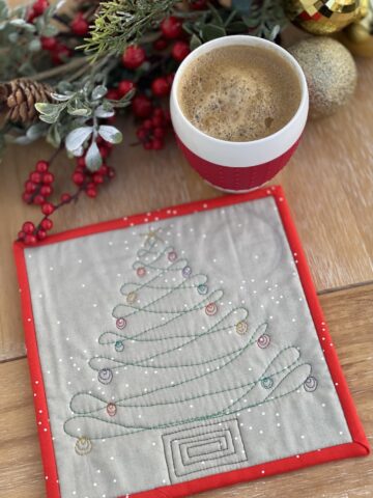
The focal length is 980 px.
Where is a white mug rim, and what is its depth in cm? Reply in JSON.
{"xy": [241, 42], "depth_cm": 64.6}
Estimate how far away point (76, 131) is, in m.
0.659
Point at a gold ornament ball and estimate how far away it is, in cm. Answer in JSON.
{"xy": [325, 74], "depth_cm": 68.0}
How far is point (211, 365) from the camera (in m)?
0.635
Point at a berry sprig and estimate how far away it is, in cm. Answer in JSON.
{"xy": [46, 190], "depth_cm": 69.4}
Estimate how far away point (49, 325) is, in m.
0.653
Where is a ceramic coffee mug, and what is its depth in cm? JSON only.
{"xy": [247, 154], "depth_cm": 62.2}
